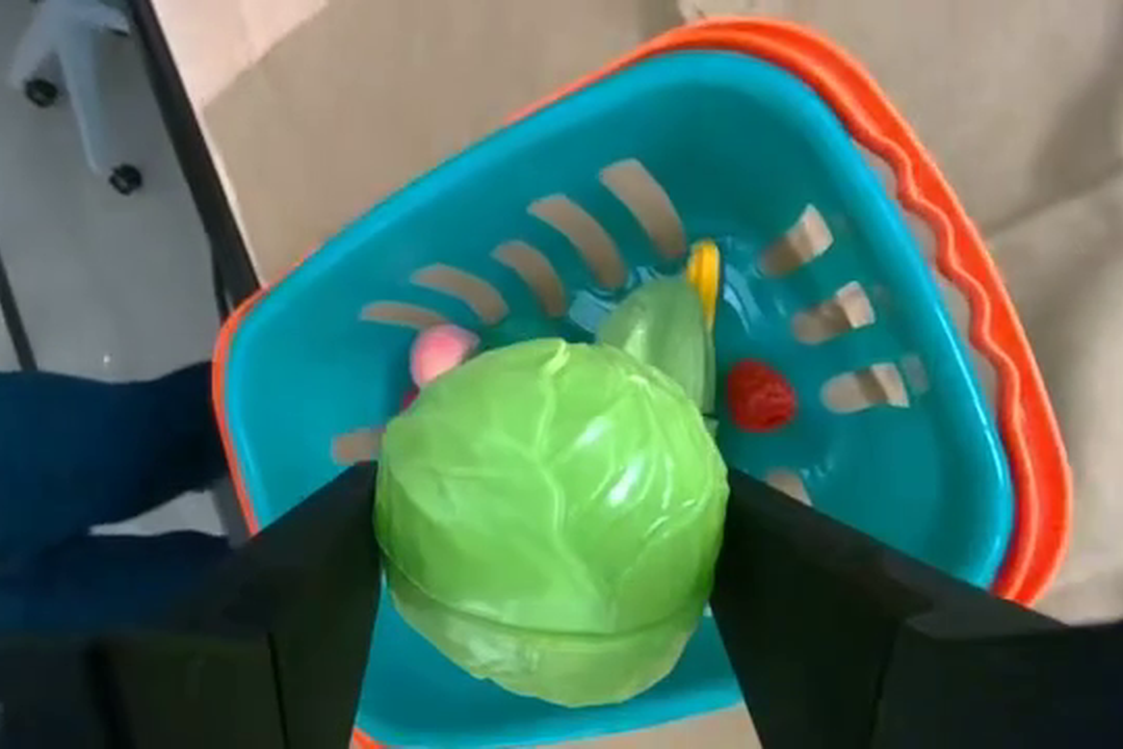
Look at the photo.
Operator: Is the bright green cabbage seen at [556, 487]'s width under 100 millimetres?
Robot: yep
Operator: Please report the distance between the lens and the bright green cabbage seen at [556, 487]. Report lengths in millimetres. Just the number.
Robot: 81
